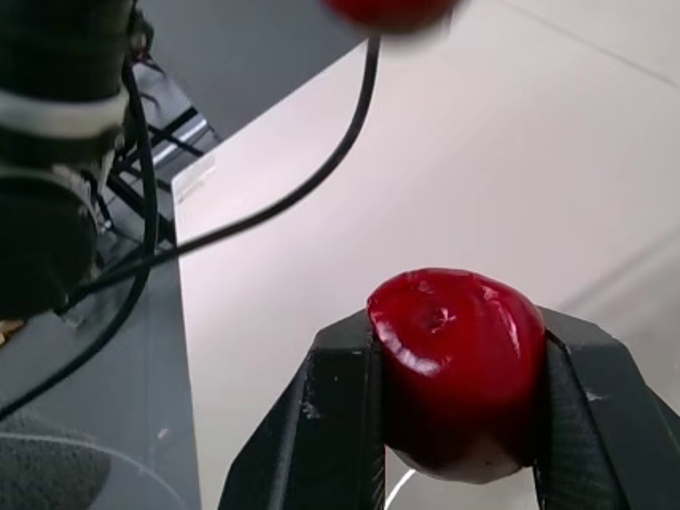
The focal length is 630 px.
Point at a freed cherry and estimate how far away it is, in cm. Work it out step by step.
Position in the image: (454, 373)
Edges: (456, 270), (456, 480)
Apparent size = 480 - 270 = 210 px
Actual size: about 2.8 cm
Depth = focal length * actual size / apparent size = 630 * 2.8 / 210 = 8.4 cm
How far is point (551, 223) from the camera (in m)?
0.364
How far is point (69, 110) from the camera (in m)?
0.213
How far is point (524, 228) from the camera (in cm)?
37.2
